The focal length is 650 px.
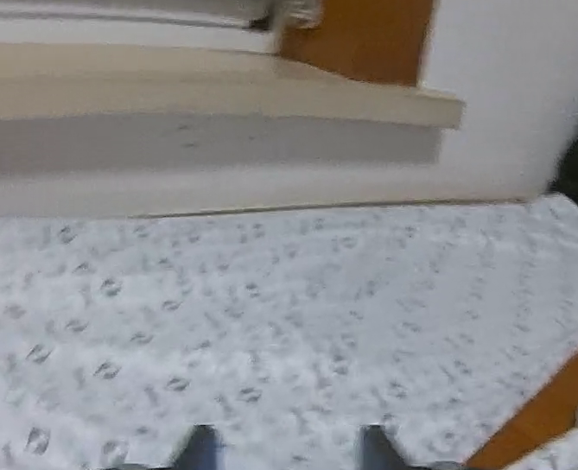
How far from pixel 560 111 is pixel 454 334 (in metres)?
0.45

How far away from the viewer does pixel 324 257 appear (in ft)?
1.47

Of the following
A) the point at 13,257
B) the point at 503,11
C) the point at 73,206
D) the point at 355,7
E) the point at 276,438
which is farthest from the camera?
the point at 503,11

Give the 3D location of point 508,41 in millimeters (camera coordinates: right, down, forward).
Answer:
(221, -199, 617)

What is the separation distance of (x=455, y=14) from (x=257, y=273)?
0.33m

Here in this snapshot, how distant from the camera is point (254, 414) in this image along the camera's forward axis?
10.95 inches

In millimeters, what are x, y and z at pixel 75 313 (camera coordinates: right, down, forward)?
(-110, 39, 323)

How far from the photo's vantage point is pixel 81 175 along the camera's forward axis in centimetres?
43.4

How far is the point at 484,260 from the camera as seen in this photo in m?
0.51

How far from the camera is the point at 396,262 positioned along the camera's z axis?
1.536 feet

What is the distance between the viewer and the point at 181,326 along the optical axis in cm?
33.2

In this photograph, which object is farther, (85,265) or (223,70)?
(223,70)

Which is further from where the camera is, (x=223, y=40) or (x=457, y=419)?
(x=223, y=40)

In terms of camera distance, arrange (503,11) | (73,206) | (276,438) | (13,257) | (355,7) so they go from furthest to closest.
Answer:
(503,11)
(355,7)
(73,206)
(13,257)
(276,438)

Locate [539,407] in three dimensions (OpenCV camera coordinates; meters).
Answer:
(0.137, 0.093, 0.329)

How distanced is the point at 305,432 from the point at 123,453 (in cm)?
8.0

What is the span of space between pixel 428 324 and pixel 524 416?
9.3cm

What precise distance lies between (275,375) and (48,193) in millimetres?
218

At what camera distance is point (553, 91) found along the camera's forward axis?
697 mm

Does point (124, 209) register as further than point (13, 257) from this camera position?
Yes

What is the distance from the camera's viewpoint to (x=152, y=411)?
10.43 inches

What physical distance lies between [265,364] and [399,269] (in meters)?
0.17

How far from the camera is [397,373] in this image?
1.097 feet
